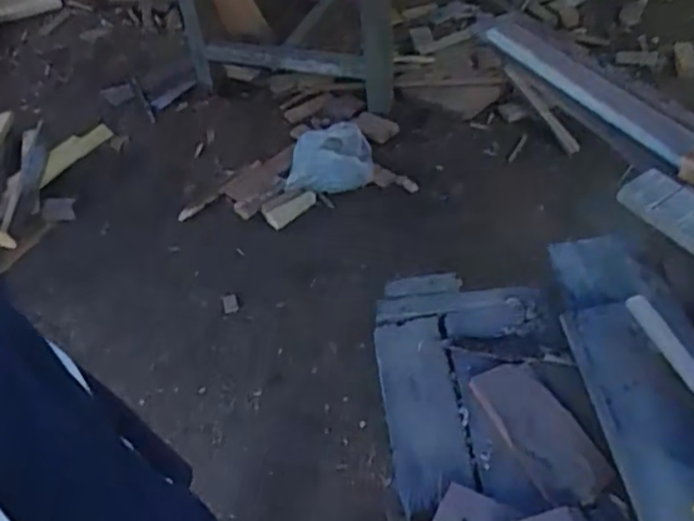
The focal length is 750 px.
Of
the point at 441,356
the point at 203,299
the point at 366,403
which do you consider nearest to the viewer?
the point at 441,356

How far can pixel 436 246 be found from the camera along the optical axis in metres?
1.602

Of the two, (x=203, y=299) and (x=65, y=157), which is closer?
(x=203, y=299)

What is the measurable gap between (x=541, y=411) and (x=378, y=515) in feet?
2.227

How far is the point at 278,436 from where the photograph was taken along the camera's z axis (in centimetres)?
134.7

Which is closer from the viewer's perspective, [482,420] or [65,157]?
[482,420]

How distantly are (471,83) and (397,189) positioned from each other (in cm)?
58.3

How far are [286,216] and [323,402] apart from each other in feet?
1.797

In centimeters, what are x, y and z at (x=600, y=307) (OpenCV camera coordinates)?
(20.2, 3.7, 60.4)

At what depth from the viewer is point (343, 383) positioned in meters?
1.375

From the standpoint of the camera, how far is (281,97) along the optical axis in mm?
2274

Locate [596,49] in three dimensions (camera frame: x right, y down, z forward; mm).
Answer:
(857, -725, 2612)

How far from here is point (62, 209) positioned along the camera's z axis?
1.797m

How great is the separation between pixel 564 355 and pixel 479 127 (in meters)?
1.495

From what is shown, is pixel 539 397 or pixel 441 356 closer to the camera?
pixel 539 397

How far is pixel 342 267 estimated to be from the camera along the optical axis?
1605mm

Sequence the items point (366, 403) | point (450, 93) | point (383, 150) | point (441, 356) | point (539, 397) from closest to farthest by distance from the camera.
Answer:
point (539, 397)
point (441, 356)
point (366, 403)
point (383, 150)
point (450, 93)

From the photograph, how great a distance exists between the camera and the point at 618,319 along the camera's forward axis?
1.941ft

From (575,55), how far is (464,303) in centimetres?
212.8

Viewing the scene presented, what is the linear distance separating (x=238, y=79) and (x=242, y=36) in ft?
0.877

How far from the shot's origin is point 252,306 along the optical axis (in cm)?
152.0

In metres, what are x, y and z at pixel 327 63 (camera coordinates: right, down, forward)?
(-0.053, -0.531, 2.013)

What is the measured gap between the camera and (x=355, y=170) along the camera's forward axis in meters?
1.786
